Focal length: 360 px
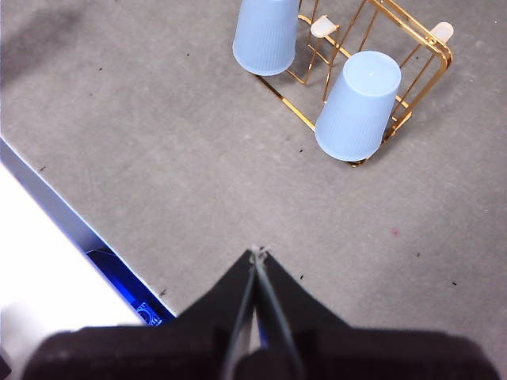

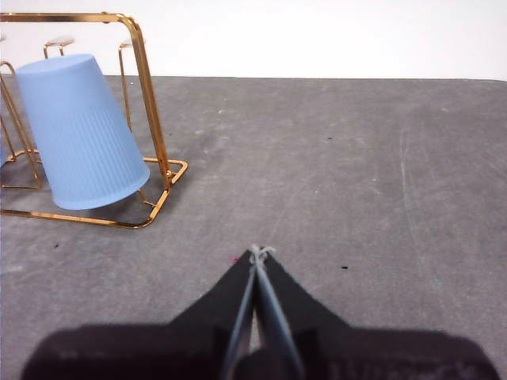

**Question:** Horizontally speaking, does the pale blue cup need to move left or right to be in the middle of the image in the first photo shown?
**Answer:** Left

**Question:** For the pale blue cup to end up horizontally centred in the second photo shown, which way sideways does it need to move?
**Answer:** Right

